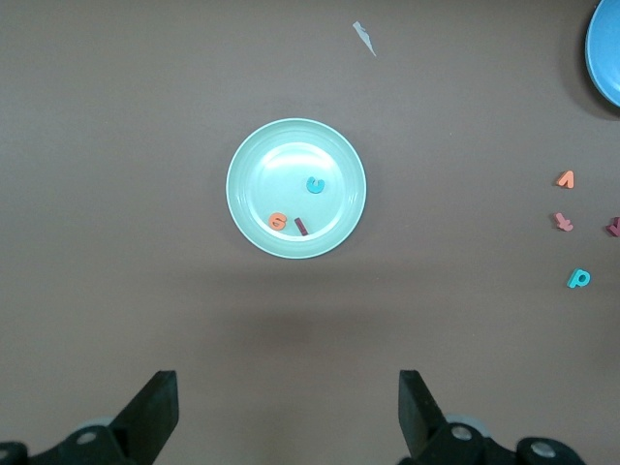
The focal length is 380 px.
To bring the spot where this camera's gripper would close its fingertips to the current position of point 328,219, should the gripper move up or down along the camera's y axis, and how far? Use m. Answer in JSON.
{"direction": "up", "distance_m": 0.088}

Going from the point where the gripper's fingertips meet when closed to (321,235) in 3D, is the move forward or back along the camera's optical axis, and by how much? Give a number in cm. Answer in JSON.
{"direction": "forward", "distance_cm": 38.8}

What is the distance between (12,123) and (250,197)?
0.361 metres

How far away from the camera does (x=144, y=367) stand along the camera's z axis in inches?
23.09

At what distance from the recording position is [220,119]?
54.1 centimetres

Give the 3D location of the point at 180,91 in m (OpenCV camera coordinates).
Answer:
(-0.190, -0.208, 0.535)

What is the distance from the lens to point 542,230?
1.853 feet

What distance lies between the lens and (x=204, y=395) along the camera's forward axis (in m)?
0.593

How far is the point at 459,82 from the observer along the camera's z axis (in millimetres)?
537

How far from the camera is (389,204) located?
558 mm

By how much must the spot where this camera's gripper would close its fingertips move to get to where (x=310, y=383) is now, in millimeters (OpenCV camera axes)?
(6, 169, 427)

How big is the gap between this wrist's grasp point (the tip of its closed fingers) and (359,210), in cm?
39.2

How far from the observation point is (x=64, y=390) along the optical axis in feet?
1.937

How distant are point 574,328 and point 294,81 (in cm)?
57.4

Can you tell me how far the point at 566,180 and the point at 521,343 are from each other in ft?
0.845

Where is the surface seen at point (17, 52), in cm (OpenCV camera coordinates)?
(-41.7, -26.0, 52.7)

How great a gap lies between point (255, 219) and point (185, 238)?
11.1 centimetres

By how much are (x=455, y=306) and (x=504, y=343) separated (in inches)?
3.95

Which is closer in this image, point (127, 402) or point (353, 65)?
point (353, 65)

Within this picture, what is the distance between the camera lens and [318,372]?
58.9 cm

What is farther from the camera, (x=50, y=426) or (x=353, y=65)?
(x=50, y=426)

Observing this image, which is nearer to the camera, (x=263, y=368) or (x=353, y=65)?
(x=353, y=65)

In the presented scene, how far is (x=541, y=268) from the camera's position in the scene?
572 mm

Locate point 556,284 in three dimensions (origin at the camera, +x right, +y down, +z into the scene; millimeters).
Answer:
(376, 74, 575)

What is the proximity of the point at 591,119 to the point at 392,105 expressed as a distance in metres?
0.293
